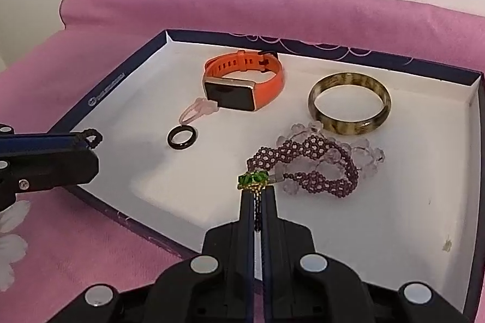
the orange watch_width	6 centimeters
